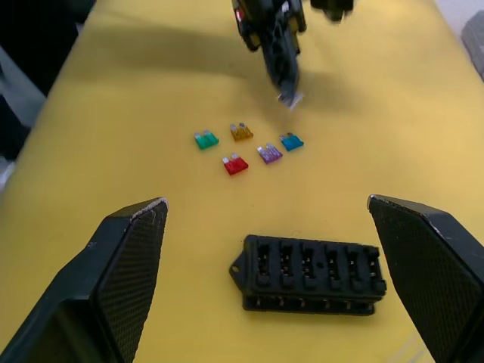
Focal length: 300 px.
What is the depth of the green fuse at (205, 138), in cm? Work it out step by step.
Physical size ≈ 1.7 cm
Opposite edges: (197, 142), (214, 135)
Size in pixels = √((214 − 197)² + (142 − 135)²) = 18 px
Depth = focal length × physical size / size in pixels = 300 × 1.7 / 18 = 28.3 cm
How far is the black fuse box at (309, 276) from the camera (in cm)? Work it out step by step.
Physical size ≈ 10.2 cm
Opposite edges: (229, 270), (385, 282)
Size in pixels = √((385 − 229)² + (282 − 270)²) = 156 px
Depth = focal length × physical size / size in pixels = 300 × 10.2 / 156 = 19.6 cm
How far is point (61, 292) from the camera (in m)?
0.057
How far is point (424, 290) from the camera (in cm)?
7.3
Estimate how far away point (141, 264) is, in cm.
7.6
